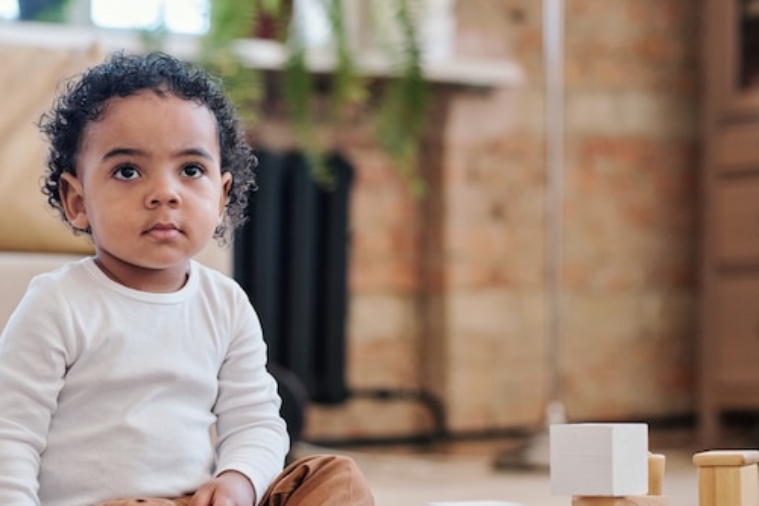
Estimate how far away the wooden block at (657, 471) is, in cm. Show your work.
Endpoints: (656, 453), (656, 495)
Real span: about 3.3 cm
Span in the image = 495 - 453 = 42 px
Focal length: about 2330 px
Depth = focal length * real span / span in the image = 2330 * 3.3 / 42 = 183.1 cm
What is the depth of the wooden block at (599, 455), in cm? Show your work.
Endpoints: (549, 459), (648, 459)
Real span: about 7.3 cm
Span in the image = 648 - 549 = 99 px
Depth = focal length * real span / span in the image = 2330 * 7.3 / 99 = 171.8 cm
